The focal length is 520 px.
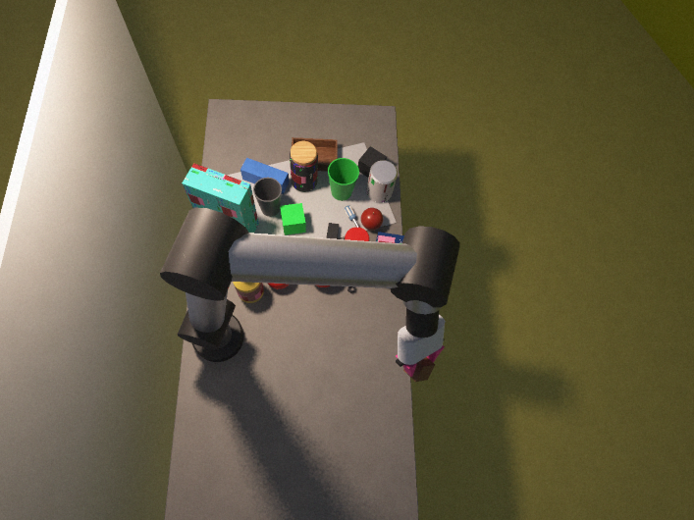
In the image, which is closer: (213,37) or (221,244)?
(221,244)

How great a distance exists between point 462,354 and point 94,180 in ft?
4.994

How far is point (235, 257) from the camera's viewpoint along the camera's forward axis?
72.6cm

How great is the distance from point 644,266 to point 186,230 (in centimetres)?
225.3

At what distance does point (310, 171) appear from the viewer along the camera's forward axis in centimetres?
137.2

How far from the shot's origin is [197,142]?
2430 millimetres

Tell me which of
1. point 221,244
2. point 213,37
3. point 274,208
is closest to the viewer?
point 221,244

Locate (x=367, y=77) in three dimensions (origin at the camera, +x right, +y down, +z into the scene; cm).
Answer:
(10.5, -92.8, 264.2)

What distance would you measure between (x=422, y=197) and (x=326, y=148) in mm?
961

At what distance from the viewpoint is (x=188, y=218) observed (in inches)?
28.97

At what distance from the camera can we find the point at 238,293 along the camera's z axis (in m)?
1.307

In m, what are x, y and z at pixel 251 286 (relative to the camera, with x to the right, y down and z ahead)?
(-0.228, 0.065, 1.248)

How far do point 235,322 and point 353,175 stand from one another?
1.655 ft

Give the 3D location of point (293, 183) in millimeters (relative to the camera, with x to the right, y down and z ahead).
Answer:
(-150, -212, 1453)

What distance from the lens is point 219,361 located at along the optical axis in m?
1.268

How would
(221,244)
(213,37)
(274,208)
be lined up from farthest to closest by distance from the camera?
(213,37) > (274,208) > (221,244)

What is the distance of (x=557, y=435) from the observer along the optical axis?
202.0 centimetres

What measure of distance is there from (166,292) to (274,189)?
0.581 meters

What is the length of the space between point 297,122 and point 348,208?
33.5 centimetres

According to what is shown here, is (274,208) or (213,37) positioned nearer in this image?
(274,208)

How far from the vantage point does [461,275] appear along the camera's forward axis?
225.7 cm

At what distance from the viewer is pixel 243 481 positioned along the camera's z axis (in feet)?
3.862
